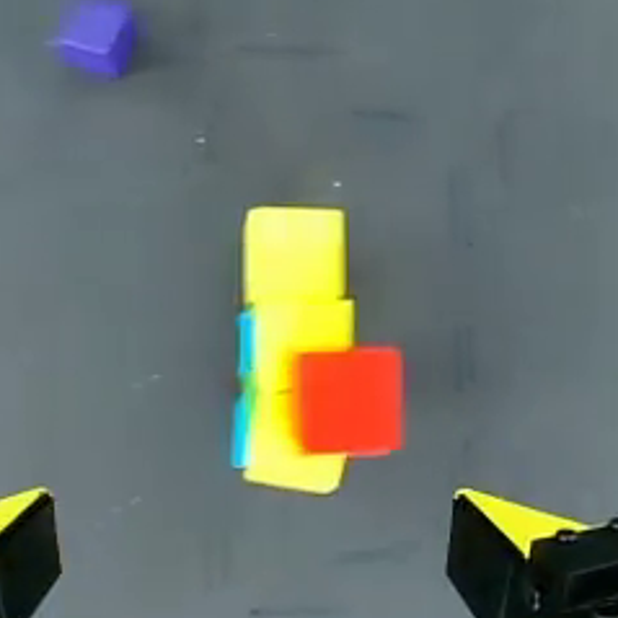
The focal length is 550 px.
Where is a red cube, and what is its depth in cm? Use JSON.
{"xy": [350, 391], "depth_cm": 15.0}
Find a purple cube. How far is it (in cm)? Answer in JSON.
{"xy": [96, 27], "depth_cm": 23.7}
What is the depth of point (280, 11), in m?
0.28
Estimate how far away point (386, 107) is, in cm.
27.6
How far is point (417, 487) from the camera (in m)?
0.27
